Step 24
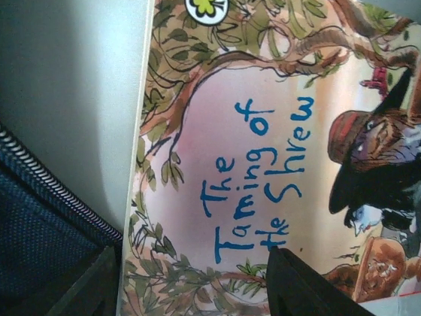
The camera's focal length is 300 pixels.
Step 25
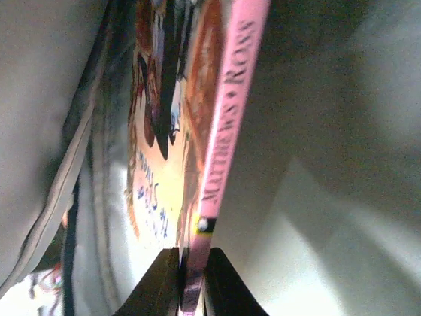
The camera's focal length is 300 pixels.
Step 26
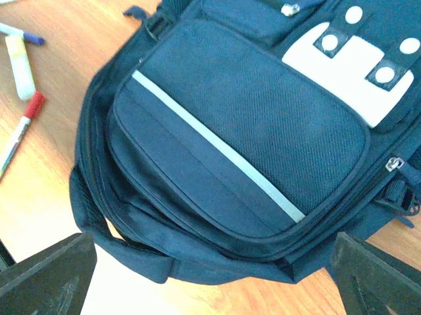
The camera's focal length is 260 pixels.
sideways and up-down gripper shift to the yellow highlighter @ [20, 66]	left: 11 inches, up: 1 inch
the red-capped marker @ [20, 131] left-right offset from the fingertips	left: 10 inches
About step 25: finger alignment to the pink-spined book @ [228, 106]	right: 0 inches, up: 2 inches
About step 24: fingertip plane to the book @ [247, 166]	1 inch
